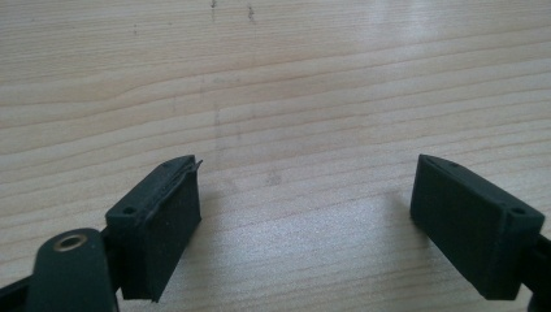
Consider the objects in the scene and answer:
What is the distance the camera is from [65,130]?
0.126 meters

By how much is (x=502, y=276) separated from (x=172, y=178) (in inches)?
3.32

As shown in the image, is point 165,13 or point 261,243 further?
point 165,13

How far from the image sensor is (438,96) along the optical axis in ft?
0.432

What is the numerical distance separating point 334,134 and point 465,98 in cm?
6.6

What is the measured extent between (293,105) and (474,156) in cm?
8.0

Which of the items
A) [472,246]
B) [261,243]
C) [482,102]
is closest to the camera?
[472,246]

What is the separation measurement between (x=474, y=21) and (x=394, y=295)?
15.2 centimetres

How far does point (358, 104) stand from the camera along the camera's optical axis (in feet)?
0.428

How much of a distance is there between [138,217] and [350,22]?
0.481 feet

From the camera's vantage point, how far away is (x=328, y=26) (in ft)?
0.505

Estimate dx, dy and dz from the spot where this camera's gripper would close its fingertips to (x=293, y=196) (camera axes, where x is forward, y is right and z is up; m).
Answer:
(-0.002, -0.003, -0.009)

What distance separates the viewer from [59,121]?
0.421 ft

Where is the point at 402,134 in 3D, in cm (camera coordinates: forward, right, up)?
(12.3, 5.5, 1.0)

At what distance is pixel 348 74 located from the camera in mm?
138

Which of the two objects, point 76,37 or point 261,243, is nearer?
point 261,243

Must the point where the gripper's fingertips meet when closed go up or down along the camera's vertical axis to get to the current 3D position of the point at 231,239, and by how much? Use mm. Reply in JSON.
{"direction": "down", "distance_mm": 24}

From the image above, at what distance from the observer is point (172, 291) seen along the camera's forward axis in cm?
9.7

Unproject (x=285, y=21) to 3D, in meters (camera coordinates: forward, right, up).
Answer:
(0.156, 0.005, 0.075)

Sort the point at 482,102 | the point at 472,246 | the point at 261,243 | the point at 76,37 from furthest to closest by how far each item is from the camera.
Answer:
the point at 76,37
the point at 482,102
the point at 261,243
the point at 472,246

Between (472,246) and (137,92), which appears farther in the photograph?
(137,92)

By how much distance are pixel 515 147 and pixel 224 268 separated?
0.129 metres

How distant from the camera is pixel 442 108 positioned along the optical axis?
129 mm

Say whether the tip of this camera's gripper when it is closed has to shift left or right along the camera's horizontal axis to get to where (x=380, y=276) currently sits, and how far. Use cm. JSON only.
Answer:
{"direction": "right", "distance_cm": 2.7}

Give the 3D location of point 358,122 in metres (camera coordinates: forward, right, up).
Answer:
(0.126, 0.037, 0.015)

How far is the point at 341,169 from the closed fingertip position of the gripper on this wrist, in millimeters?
18

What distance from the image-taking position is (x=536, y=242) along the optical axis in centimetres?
6.1
